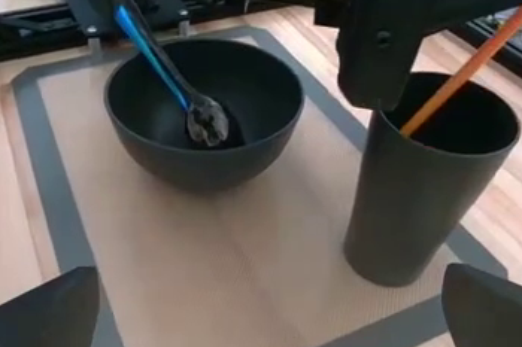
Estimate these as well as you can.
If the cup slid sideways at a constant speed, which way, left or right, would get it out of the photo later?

left

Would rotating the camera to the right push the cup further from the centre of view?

no

